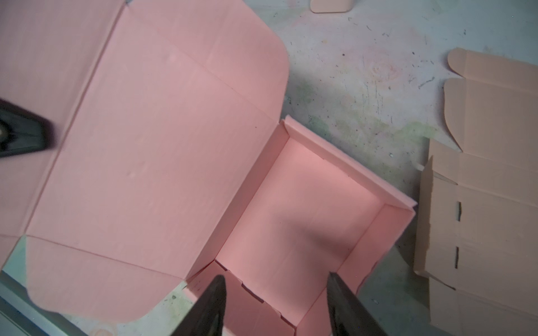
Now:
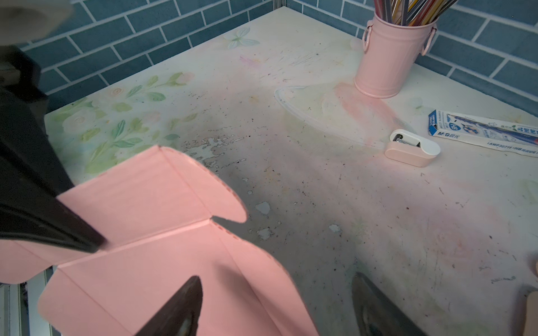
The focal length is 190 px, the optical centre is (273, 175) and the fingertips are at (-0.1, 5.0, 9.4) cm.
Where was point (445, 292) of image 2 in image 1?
[387, 111]
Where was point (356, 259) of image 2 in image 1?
[310, 117]
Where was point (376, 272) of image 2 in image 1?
[330, 119]
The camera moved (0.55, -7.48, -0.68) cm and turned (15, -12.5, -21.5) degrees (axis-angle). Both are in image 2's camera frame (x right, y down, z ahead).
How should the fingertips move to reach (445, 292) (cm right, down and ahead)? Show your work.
Match in image 1: (387, 111)
Lens distortion: small, but non-square pixels can throw off triangulation
Depth ≈ 21.4 cm
Right of the camera ≈ 19.4 cm
Down from the camera ≈ 12.3 cm
Offset = (right, down, depth) - fingertips = (19.4, 12.3, 21.4) - (-0.1, 5.0, 9.4) = (19.5, 7.3, 12.0) cm
Between the fingers? no
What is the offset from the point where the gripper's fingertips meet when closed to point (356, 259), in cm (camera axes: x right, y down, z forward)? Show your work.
Match in image 1: (310, 117)
Lens distortion: small, but non-square pixels can throw off triangulation
Depth ≈ 23.7 cm
Right of the camera ≈ 10.3 cm
Down from the camera ≈ 9.8 cm
Offset = (right, down, depth) - fingertips = (10.3, 9.8, 23.7) - (-0.1, 5.0, 9.4) = (10.4, 4.8, 14.3) cm
Between the fingers? no
